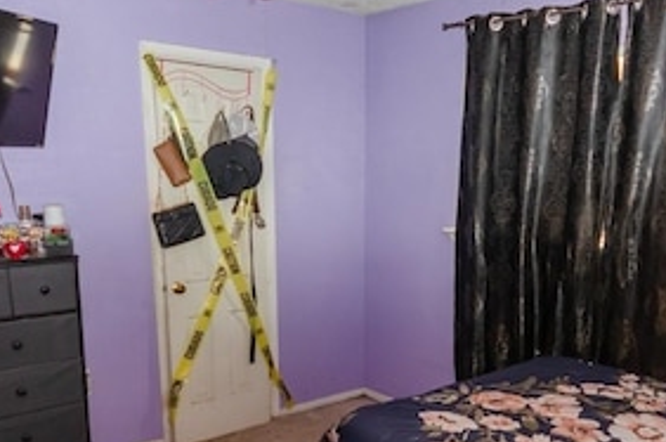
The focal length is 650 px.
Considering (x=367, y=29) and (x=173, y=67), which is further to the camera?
(x=367, y=29)

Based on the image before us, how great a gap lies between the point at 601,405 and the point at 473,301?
1.19 m

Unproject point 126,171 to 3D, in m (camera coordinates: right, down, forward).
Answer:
(-1.03, -0.23, 3.49)

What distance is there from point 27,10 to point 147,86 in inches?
23.6

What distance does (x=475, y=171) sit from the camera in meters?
3.47

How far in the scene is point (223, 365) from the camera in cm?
385

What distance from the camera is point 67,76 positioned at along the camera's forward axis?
3.30m

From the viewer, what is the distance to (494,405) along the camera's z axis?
2338mm

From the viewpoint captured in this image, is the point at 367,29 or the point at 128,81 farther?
the point at 367,29

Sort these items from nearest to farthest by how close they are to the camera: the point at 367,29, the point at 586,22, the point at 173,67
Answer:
the point at 586,22 < the point at 173,67 < the point at 367,29

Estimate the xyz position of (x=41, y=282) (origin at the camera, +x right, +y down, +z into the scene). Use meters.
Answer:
(-1.24, 0.28, 2.94)

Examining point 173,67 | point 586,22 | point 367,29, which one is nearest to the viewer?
point 586,22

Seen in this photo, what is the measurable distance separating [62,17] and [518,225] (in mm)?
2403

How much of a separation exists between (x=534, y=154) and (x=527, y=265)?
0.56 meters

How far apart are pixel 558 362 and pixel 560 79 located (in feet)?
4.49

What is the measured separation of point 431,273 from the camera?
393 centimetres

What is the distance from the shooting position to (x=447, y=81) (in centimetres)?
376

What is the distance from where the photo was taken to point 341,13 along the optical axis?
4202 millimetres

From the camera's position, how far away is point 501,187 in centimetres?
337

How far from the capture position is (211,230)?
377 cm

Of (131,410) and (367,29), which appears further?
(367,29)

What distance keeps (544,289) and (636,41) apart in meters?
1.23

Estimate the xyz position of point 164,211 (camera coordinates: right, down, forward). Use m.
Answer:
(-0.87, -0.03, 3.58)
